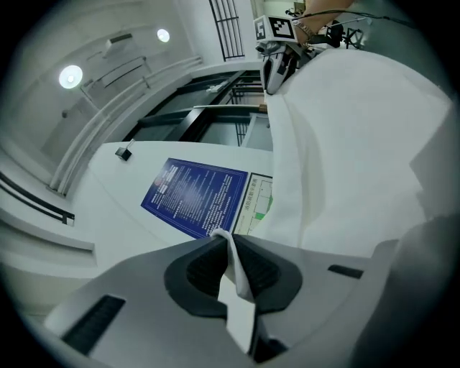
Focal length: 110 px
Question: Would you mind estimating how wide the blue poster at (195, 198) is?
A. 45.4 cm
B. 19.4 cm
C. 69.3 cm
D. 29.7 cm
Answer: D

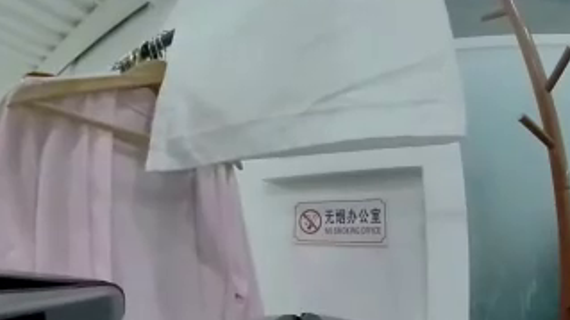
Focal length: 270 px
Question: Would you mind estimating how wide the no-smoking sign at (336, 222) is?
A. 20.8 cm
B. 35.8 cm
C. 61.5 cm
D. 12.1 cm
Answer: D

